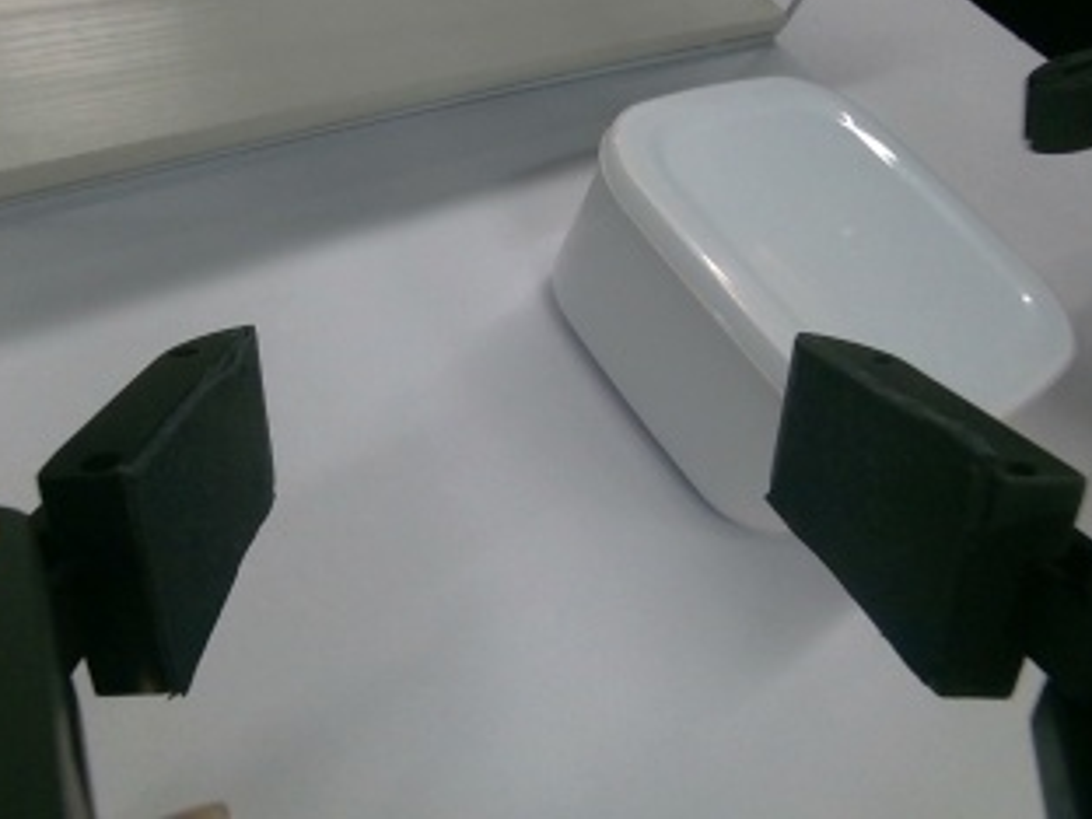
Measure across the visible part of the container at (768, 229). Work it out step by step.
Real span ≈ 12.0 cm
Edge pixels: (652, 432), (919, 165)
Span in pixels = √((919 - 652)² + (432 - 165)²) = 378 px
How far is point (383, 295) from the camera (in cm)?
23.5
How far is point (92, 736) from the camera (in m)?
0.151
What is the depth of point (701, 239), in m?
0.191
